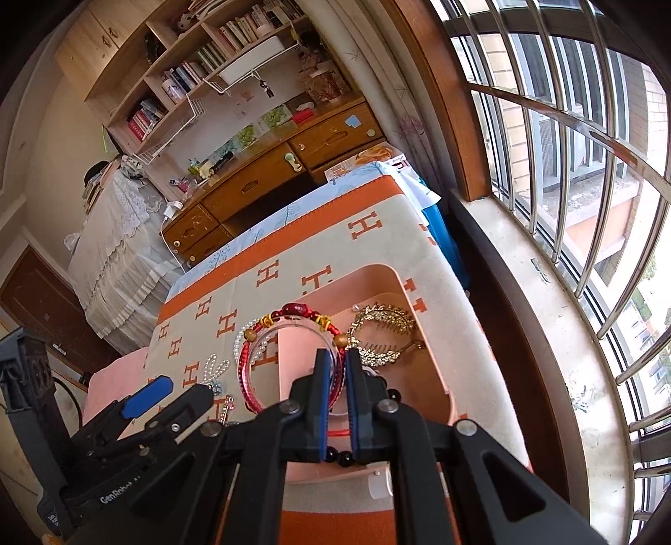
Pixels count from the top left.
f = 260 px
Operator: Next, the distance between the spot at x=453, y=229 and the spot at x=535, y=320.
[A] 146 centimeters [B] 31 centimeters [C] 67 centimeters [D] 319 centimeters
Robot: [C] 67 centimeters
Operator: Quick one: depth of the spot at x=483, y=195?
[A] 149 centimeters [B] 75 centimeters
Robot: [B] 75 centimeters
Operator: Which of these is closer to the viewer: the spot at x=518, y=370 or the spot at x=554, y=238?
[A] the spot at x=554, y=238 [B] the spot at x=518, y=370
Robot: [A] the spot at x=554, y=238
Operator: How far does the camera sit from the spot at x=224, y=320?
[A] 40 centimeters [B] 20 centimeters
Robot: [A] 40 centimeters
Operator: If I'm looking through this camera, how far away is the spot at x=453, y=229?
[A] 66 centimeters [B] 105 centimeters
Robot: [B] 105 centimeters
Operator: Next: the spot at x=529, y=393 or the spot at x=535, y=320, which is closer to the camera?
[A] the spot at x=529, y=393 [B] the spot at x=535, y=320
Robot: [B] the spot at x=535, y=320
